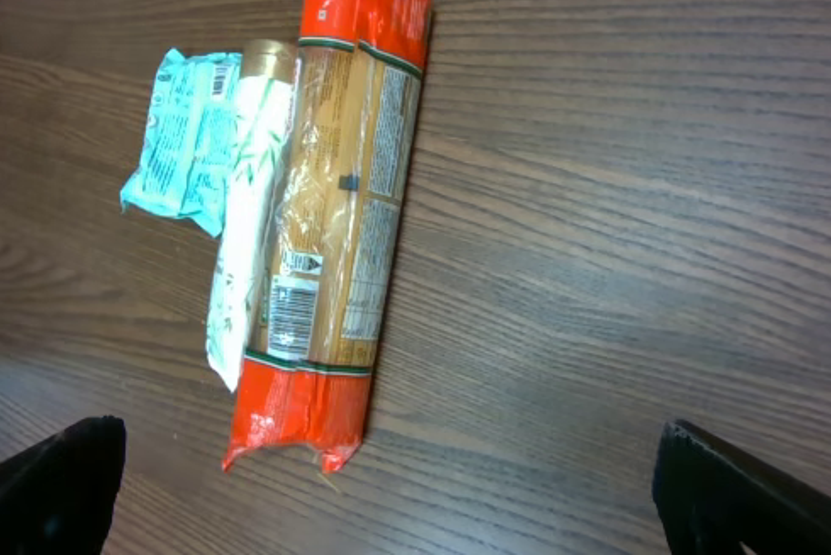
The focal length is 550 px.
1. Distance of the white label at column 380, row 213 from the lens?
32.3 centimeters
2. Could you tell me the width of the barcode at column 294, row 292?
2.4 centimeters
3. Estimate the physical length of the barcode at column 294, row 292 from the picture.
4.4 centimeters
